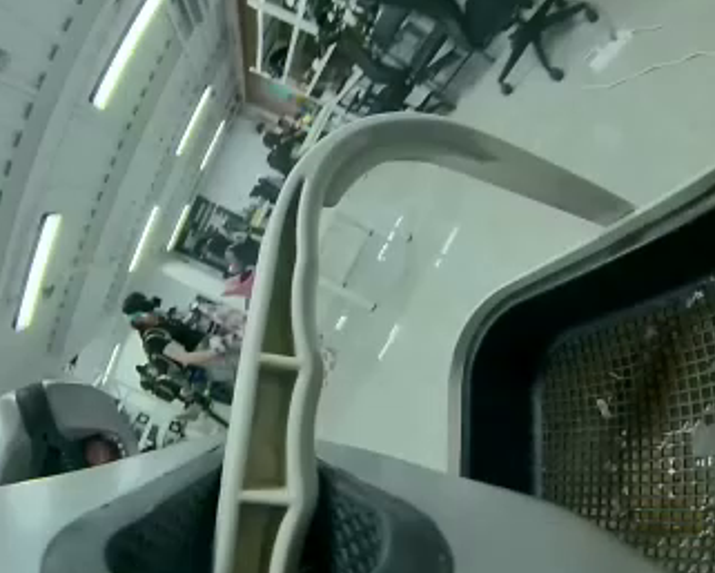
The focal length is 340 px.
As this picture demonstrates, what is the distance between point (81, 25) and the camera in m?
1.442

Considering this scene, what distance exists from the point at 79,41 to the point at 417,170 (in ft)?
8.761

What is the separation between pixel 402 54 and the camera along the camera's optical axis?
2467 millimetres

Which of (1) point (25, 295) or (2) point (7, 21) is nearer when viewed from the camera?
(2) point (7, 21)

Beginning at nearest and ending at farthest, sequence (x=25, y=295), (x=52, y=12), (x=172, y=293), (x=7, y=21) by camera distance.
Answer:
(x=7, y=21), (x=52, y=12), (x=25, y=295), (x=172, y=293)

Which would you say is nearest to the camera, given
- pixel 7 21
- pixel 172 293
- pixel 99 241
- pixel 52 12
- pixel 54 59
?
pixel 7 21

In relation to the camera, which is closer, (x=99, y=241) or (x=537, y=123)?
(x=537, y=123)

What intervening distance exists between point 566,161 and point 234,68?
4269mm

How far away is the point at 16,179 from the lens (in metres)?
1.551

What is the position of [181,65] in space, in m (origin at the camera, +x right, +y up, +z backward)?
(-1.983, 2.714, -3.218)

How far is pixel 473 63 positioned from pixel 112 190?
13.110ft

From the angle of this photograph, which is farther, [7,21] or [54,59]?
[54,59]

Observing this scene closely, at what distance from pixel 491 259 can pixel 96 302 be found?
4.547m

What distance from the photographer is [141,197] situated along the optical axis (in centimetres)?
361.7

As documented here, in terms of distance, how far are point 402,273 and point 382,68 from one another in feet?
5.036

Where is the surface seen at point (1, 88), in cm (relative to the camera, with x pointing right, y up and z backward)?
(-209.6, 126.1, -111.8)

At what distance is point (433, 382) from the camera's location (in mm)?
1462

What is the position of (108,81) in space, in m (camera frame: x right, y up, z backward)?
(-1.784, 1.582, -1.812)

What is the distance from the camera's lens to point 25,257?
6.333 feet

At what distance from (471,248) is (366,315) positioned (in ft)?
2.866

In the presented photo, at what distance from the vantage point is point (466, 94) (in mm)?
2247

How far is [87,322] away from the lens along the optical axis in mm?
3557

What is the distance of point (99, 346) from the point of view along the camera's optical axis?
11.846 ft
